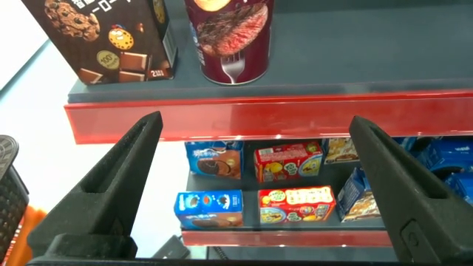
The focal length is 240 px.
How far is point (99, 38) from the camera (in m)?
0.189
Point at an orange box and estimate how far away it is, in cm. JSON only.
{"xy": [304, 204], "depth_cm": 47.7}
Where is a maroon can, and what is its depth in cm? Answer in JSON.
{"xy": [230, 22], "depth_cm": 17.1}
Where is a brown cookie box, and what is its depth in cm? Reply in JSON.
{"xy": [111, 35], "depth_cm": 18.8}
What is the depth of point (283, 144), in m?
0.577
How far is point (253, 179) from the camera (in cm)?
60.4
